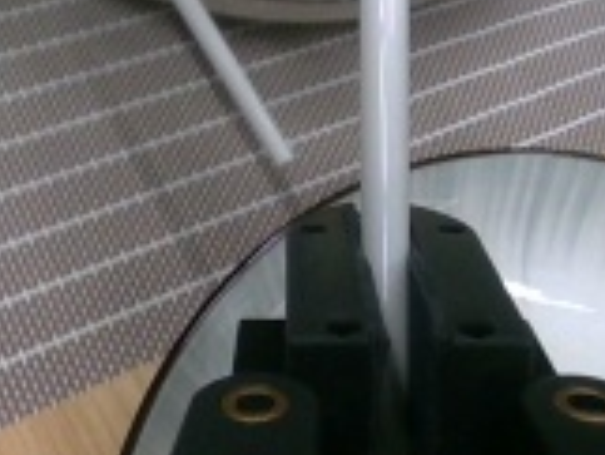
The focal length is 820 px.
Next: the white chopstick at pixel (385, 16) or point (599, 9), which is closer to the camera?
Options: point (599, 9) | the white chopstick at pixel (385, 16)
the white chopstick at pixel (385, 16)

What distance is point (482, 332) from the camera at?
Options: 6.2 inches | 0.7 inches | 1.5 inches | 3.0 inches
3.0 inches

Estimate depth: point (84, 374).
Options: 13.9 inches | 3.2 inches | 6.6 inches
6.6 inches

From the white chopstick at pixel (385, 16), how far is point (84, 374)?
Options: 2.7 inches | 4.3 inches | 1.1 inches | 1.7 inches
4.3 inches

